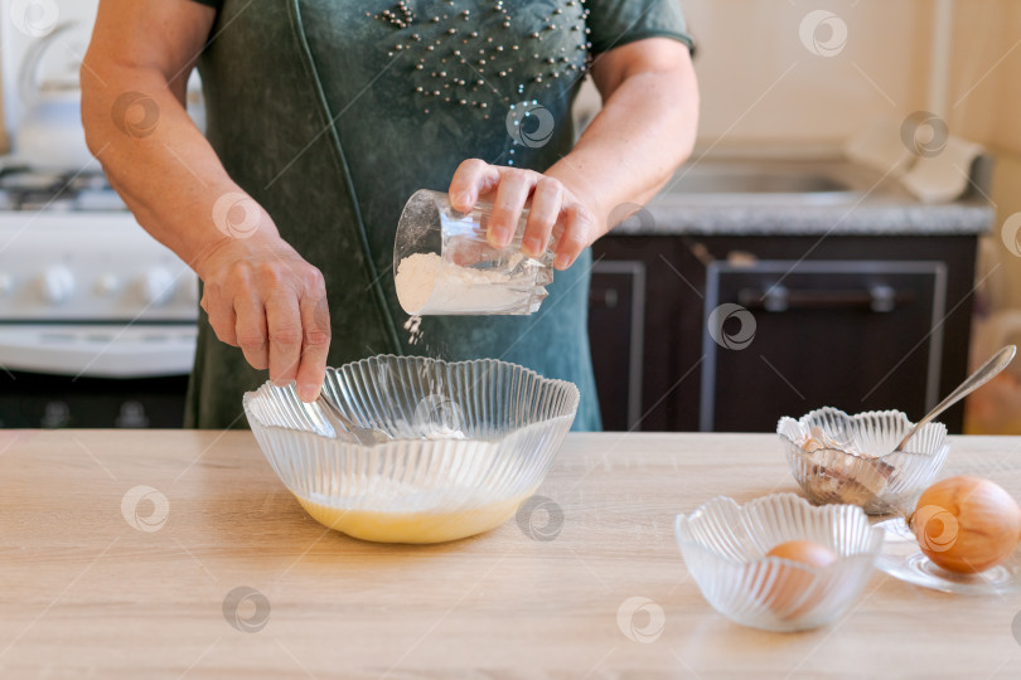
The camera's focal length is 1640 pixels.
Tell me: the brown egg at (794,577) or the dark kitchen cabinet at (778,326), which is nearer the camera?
brown egg

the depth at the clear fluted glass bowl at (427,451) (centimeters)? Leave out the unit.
100.2

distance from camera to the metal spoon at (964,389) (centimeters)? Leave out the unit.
108.8

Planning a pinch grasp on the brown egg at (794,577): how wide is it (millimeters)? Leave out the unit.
45

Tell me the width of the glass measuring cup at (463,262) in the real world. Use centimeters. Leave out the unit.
7.7

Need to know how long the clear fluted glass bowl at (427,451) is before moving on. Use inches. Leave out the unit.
7.6

